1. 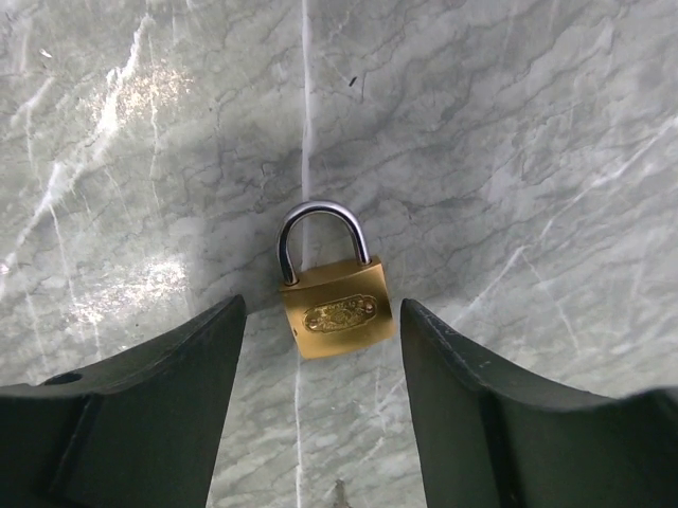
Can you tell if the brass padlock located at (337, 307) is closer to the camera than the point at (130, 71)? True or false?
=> False.
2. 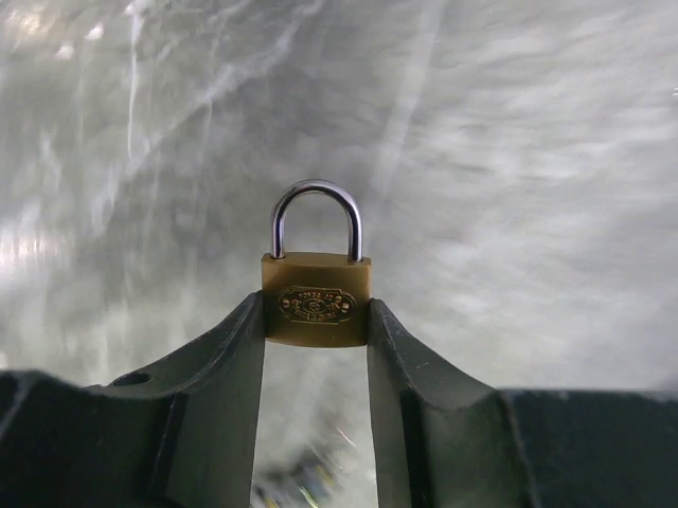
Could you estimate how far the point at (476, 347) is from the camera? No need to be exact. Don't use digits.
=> Twenty-seven centimetres.
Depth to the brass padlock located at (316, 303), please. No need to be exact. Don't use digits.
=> Fourteen centimetres.
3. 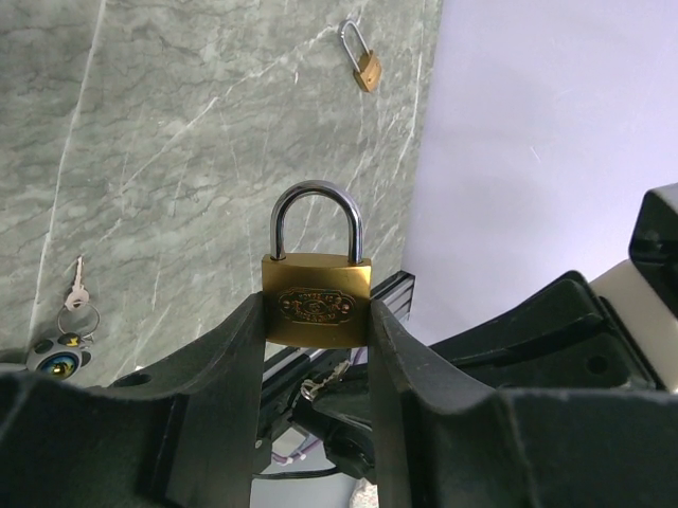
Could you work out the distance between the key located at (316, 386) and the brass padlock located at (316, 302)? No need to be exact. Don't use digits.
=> Six centimetres.
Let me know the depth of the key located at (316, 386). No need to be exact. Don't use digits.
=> Eighteen centimetres.
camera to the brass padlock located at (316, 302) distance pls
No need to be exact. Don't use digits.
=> Fourteen centimetres.
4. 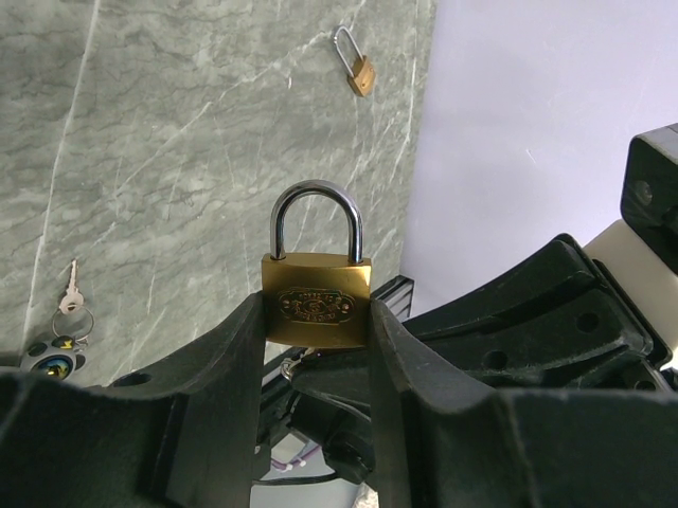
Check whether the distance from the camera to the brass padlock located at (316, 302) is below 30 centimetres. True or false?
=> True.
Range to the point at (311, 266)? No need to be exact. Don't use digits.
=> Thirteen centimetres.
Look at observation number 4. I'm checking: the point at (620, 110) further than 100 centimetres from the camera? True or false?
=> False.
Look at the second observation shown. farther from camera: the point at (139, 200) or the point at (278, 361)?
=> The point at (278, 361).
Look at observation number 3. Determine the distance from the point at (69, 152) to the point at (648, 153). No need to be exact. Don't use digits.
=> Fifty-six centimetres.
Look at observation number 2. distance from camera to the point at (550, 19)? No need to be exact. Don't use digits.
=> Nineteen centimetres.
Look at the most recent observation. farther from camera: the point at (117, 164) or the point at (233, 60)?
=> The point at (233, 60).
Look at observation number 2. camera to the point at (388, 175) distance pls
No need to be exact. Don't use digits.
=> Nineteen centimetres.
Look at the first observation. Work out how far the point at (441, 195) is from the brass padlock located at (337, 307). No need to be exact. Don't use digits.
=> Five centimetres.
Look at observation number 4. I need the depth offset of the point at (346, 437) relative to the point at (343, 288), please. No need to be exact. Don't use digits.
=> Twenty-nine centimetres.
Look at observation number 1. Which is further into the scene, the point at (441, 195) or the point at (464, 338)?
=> The point at (441, 195).
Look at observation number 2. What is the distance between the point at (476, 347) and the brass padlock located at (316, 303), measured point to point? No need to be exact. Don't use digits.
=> Seventeen centimetres.
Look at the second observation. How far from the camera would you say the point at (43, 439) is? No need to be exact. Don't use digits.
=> Four centimetres.
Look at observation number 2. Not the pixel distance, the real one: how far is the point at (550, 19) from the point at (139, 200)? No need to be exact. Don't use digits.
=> Twenty centimetres.
